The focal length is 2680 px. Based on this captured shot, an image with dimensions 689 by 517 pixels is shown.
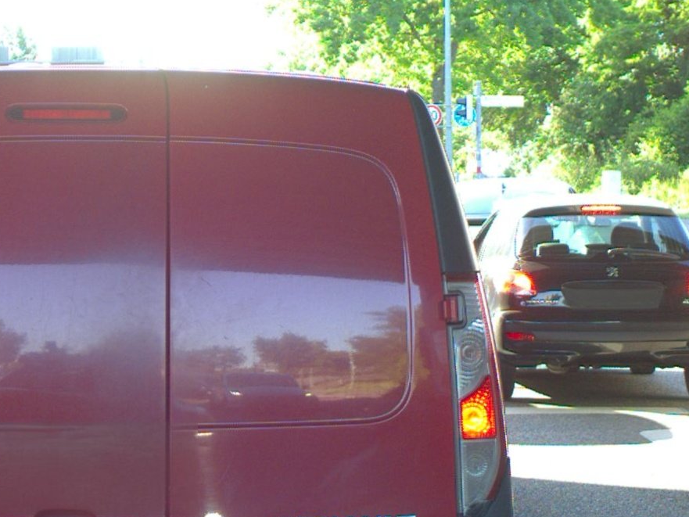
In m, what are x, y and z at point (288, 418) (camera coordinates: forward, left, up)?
(5.10, 0.11, -0.30)

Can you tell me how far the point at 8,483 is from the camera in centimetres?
505

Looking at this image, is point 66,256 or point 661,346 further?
point 661,346

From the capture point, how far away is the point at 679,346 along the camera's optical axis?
18.0 metres

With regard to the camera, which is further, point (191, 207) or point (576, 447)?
point (576, 447)

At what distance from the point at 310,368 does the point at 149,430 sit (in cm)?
33

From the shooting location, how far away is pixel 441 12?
7372 centimetres

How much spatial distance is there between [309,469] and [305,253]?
1.35 ft

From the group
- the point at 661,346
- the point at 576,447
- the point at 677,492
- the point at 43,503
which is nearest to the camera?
the point at 43,503

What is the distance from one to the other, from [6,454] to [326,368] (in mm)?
632

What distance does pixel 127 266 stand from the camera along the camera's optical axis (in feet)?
16.7

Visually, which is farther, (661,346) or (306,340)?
(661,346)

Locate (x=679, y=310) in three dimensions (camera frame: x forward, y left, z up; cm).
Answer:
(1804, -223, -34)

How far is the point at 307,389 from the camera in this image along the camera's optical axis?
509cm

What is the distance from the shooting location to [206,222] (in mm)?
5120

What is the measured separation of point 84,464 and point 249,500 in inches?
12.6

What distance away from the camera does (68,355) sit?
5057mm

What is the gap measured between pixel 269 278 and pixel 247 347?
0.14m

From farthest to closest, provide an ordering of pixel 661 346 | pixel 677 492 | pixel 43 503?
pixel 661 346 → pixel 677 492 → pixel 43 503

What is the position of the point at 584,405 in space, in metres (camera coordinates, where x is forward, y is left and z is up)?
(18.36, -1.63, -0.99)

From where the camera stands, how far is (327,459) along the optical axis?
16.8 feet

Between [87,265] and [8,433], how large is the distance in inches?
13.8

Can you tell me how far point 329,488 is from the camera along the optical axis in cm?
510
